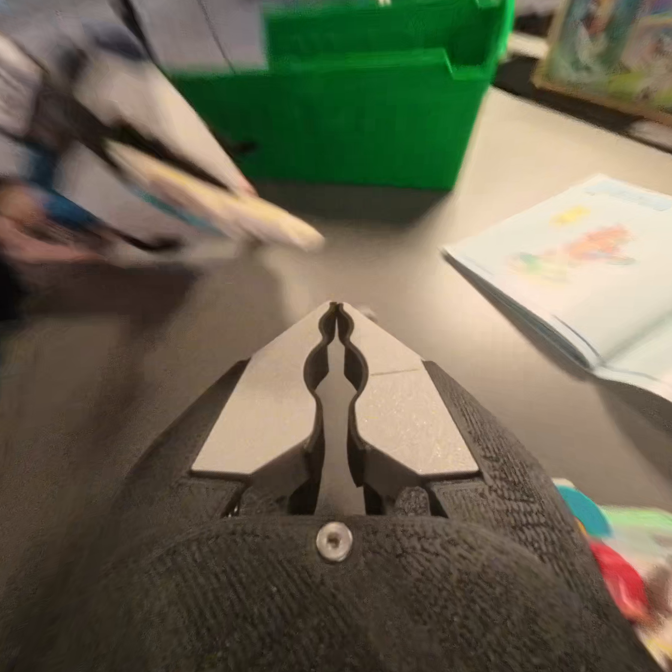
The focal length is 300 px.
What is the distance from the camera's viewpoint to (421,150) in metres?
0.253

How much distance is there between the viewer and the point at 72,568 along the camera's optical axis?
0.146 m

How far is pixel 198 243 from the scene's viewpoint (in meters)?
0.284

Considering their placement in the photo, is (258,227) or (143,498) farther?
(258,227)

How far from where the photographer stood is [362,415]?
7.8cm

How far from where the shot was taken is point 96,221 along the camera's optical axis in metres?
0.129

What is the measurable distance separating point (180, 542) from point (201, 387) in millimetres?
155

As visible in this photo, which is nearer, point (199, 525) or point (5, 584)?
point (199, 525)

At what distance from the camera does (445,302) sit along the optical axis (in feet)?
0.688

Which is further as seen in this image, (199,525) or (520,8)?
(520,8)

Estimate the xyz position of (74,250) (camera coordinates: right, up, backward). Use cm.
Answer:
(-21.5, 7.1, -24.8)

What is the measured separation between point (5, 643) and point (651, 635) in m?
0.257

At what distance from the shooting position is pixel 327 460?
161 mm

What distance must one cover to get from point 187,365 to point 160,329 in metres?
0.046

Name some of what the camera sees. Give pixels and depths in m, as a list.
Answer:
- picture box (620, 34): 0.293 m
- open instruction booklet (585, 268): 0.200 m
- green bin (351, 120): 0.249 m
- grey table (367, 268): 0.237 m

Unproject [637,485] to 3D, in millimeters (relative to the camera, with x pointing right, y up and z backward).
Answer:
(139, -68, -139)

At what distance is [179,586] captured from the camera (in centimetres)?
4.6

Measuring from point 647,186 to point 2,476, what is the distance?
0.504 meters
